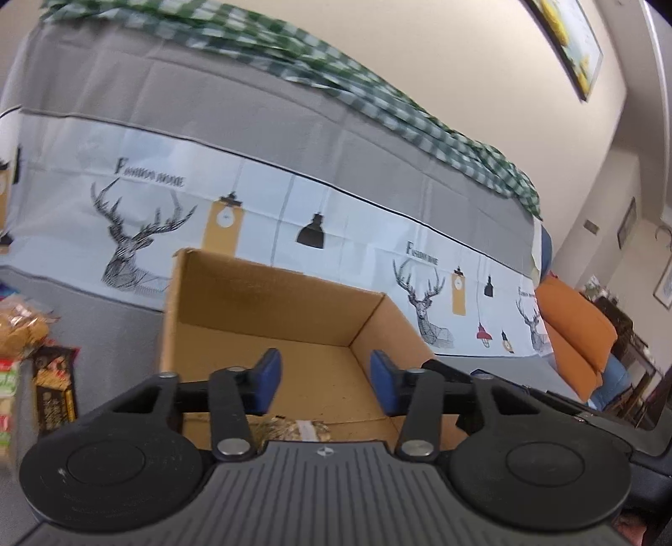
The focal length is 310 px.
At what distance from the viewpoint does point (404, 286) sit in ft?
2.324

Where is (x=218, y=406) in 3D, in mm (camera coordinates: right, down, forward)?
(-30, 34, 77)

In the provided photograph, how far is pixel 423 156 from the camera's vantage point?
70.1 cm

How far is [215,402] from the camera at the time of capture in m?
0.079

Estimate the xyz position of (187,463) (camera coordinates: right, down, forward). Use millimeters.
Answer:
(-28, 37, 51)

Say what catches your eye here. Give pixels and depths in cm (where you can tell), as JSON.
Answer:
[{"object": "dark snack bar", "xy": [55, 387]}, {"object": "box", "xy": [269, 303], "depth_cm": 37.7}]

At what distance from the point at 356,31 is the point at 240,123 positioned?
1.454 feet

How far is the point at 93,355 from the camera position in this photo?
0.881 feet

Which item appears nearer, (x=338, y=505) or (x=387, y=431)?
(x=338, y=505)

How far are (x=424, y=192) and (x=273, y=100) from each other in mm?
425

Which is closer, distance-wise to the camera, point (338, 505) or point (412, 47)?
point (338, 505)

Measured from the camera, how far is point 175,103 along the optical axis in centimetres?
42.3

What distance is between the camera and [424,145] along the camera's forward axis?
683 millimetres

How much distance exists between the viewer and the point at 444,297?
0.774 meters

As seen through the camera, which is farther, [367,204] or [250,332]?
[367,204]

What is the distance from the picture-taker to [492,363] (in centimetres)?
72.5

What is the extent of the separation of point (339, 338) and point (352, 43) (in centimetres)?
71.0

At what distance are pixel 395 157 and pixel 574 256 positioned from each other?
2.770m
